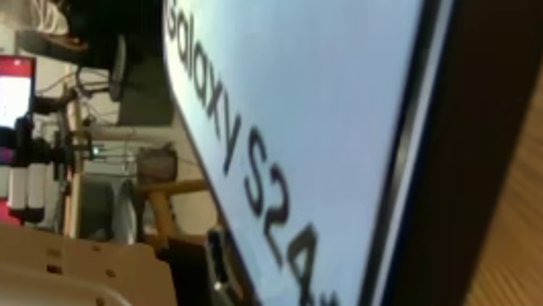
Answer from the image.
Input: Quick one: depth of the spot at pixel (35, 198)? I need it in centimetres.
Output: 257 cm
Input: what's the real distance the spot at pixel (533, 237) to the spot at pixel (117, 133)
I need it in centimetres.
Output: 248 cm
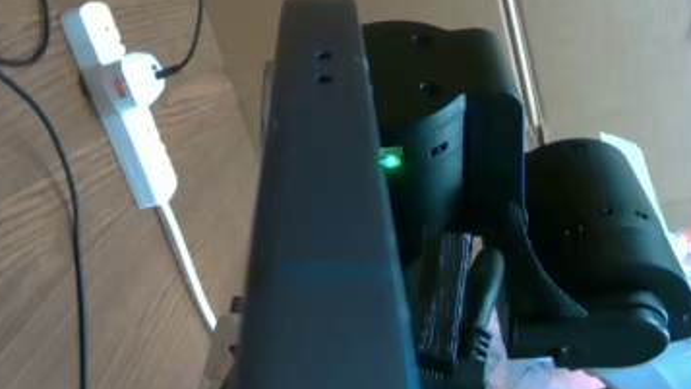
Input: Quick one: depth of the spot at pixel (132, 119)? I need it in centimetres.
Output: 60 cm
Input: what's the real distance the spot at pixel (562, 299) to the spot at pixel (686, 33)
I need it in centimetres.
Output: 83 cm
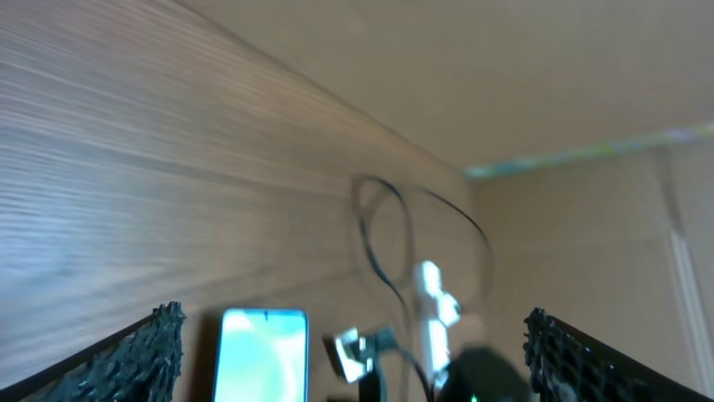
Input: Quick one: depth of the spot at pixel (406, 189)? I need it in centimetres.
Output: 71 cm
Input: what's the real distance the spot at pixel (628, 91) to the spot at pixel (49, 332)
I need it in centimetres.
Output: 80 cm
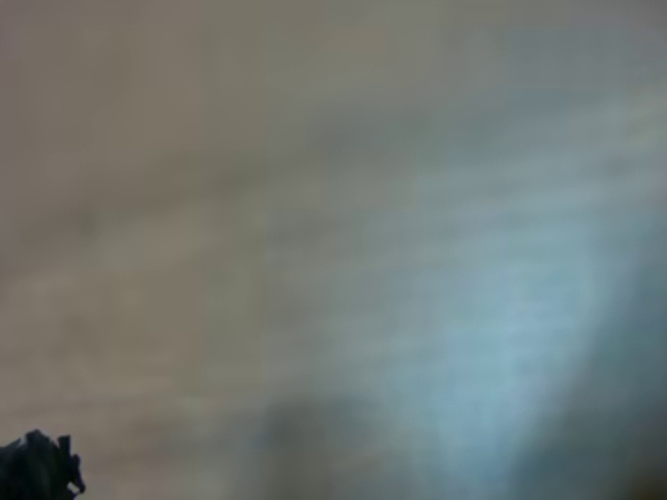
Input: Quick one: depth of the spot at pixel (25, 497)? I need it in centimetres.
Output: 9 cm
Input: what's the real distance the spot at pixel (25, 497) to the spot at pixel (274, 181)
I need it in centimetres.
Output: 11 cm
